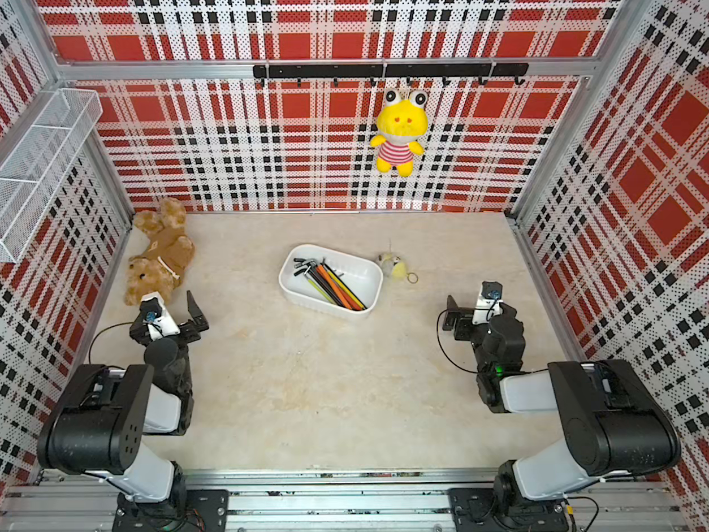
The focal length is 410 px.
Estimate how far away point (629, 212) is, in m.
0.86
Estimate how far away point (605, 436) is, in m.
0.45
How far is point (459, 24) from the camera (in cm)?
86.3
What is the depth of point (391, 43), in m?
0.89
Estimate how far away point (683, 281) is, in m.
0.73
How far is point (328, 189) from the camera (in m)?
1.25
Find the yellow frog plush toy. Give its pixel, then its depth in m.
(401, 120), 0.930 m
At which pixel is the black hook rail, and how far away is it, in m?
(372, 71), 0.905 m
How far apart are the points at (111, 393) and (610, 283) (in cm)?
100.5
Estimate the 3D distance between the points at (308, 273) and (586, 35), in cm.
81.0
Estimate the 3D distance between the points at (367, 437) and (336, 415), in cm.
7.4
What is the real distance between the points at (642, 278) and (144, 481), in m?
0.97
